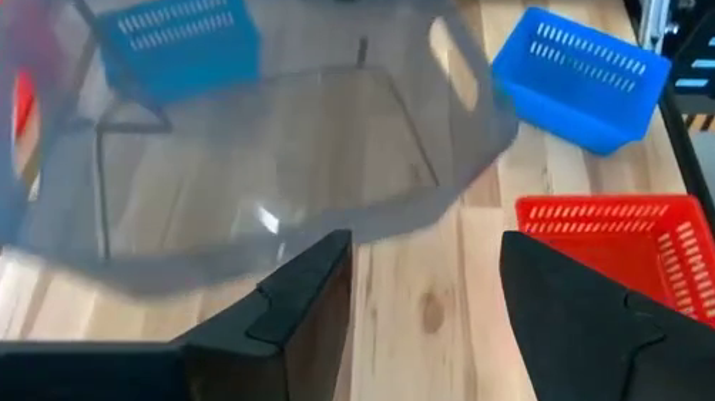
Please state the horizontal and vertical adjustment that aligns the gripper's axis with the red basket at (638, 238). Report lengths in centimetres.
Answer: 21.5 cm to the right and 14.6 cm down
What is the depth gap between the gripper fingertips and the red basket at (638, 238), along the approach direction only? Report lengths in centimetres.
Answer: 28.2 cm
